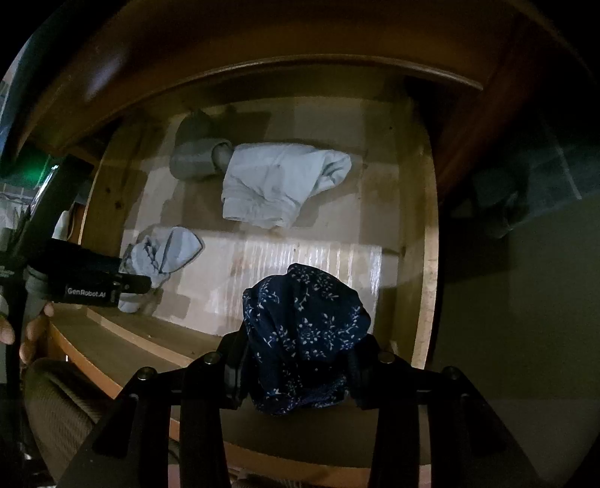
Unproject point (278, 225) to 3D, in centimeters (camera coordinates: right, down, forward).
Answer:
(-1.8, -2.5, 19.8)

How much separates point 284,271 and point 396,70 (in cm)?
17.5

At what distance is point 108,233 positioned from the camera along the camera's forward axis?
22.7cm

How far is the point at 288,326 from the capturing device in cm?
8.6

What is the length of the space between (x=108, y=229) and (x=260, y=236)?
0.215m

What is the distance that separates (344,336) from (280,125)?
9.13 inches

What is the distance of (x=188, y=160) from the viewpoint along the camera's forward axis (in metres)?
0.204

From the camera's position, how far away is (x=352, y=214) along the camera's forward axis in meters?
0.203

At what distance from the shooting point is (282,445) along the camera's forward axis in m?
0.079

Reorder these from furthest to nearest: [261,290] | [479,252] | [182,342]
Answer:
[479,252], [182,342], [261,290]

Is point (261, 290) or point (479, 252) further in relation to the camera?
point (479, 252)

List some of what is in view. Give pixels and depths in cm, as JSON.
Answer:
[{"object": "folded light grey-blue garment", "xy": [281, 184], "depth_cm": 17.8}]

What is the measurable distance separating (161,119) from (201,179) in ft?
0.523

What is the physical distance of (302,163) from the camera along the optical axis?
17.0 cm

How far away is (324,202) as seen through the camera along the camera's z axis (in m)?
0.209

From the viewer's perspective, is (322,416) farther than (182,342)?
No

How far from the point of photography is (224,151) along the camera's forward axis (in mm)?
201

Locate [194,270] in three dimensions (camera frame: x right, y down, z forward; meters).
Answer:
(-0.108, 0.017, 0.222)
